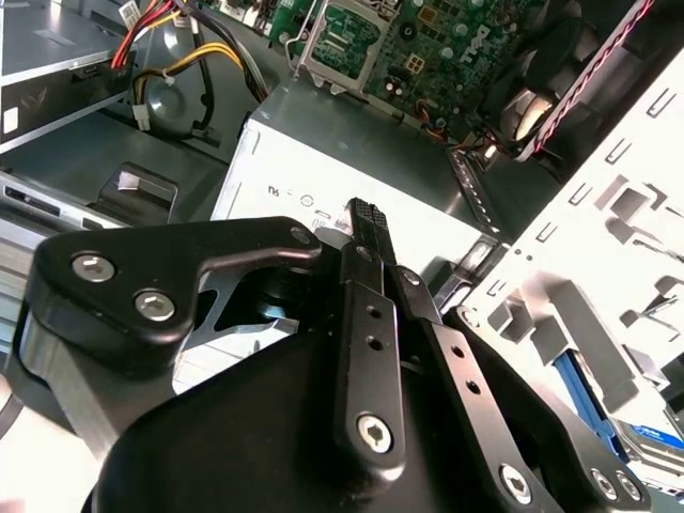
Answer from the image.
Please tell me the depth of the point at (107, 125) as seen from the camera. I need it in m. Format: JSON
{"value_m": 0.324}
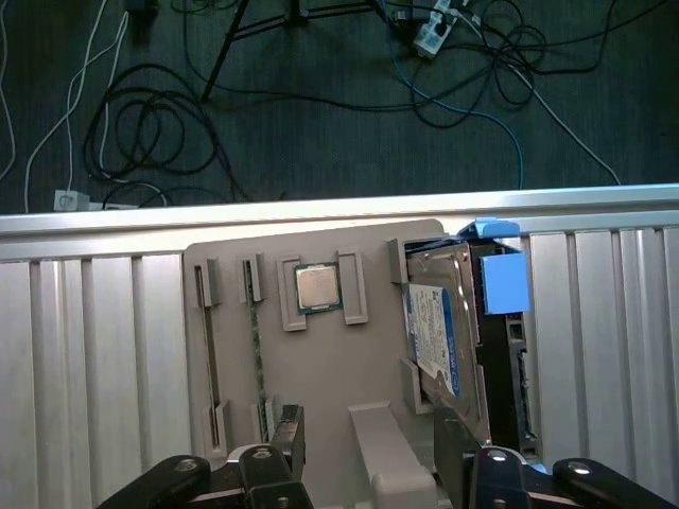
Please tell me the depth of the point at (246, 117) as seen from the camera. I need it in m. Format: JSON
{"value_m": 1.188}
